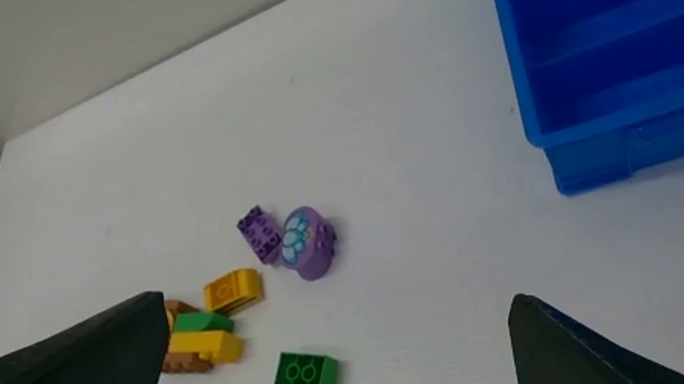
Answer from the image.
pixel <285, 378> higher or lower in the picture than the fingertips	lower
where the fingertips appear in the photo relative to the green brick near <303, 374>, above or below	above
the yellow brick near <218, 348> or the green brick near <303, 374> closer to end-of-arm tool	green brick
